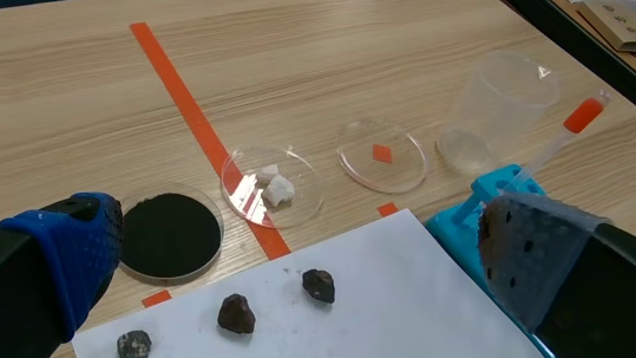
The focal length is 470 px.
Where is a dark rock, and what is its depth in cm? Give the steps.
Location: (133, 345)
Opposite edges: (117, 348), (150, 348)
Span in the image = 150 − 117 = 33 px
Real span ≈ 2.1 cm
Depth = focal length × real span ÷ span in the image = 470 × 2.1 ÷ 33 = 29.9 cm
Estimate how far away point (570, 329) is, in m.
0.085
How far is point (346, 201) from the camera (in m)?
0.417
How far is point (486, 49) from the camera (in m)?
0.613
